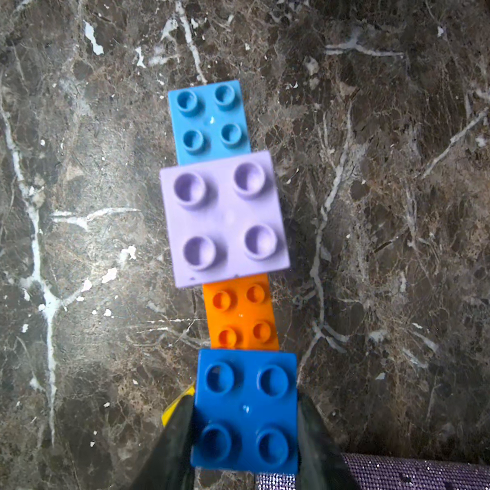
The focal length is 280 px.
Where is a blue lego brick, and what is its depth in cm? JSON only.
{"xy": [247, 392], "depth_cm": 8.3}
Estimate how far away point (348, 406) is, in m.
0.223
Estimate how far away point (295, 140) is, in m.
0.239
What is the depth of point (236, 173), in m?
0.076
